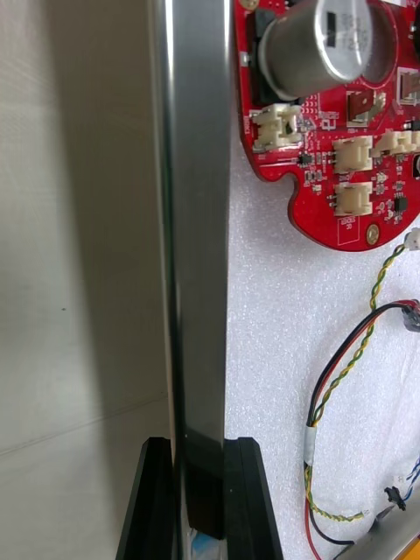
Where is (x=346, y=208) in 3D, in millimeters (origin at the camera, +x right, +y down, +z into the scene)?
(51, -25, 121)

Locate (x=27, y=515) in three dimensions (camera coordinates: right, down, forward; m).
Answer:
(-0.058, 0.078, 0.113)

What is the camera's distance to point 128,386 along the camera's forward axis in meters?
0.12

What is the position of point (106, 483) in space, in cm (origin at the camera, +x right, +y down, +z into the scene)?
(-3.5, 7.4, 12.4)

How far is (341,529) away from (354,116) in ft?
0.94

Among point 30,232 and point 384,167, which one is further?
point 384,167

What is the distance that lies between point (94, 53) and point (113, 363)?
0.09 m

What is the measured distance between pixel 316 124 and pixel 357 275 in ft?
0.26

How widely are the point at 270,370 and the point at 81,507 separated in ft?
0.30

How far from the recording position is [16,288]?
0.287 ft

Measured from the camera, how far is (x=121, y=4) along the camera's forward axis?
79 mm

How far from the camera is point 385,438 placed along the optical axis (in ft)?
0.79

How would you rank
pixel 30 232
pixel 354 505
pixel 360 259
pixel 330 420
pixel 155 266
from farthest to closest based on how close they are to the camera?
1. pixel 354 505
2. pixel 330 420
3. pixel 360 259
4. pixel 155 266
5. pixel 30 232

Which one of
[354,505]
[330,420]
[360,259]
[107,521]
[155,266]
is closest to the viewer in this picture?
[155,266]

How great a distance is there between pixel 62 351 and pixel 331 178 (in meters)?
0.10

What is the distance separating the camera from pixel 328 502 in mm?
232

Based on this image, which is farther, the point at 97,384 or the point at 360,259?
the point at 360,259

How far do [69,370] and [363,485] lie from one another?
24.9 centimetres

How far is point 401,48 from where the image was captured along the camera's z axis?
11.7 centimetres

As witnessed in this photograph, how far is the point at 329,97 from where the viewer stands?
0.358 ft

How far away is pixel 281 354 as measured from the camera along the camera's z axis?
156mm

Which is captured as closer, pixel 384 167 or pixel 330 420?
pixel 384 167

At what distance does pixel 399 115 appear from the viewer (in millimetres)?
123
